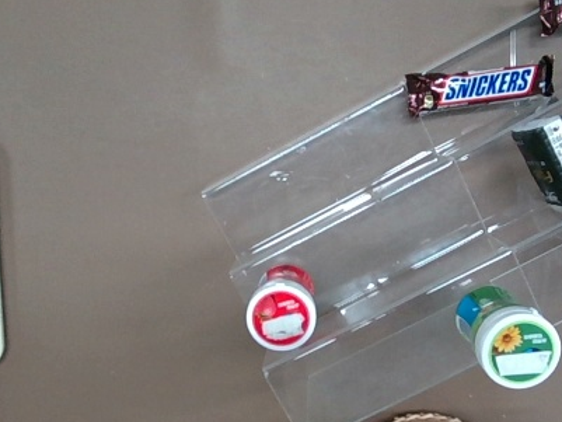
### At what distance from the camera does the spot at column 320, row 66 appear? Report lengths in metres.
about 0.555 metres

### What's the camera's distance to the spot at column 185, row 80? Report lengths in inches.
about 22.3 inches

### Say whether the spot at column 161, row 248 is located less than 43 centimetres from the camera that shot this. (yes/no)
no

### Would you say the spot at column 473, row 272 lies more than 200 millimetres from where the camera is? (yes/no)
yes

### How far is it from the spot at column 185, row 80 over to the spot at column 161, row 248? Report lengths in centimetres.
about 17.1 centimetres

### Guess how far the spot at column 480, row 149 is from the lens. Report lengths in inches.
about 21.5 inches

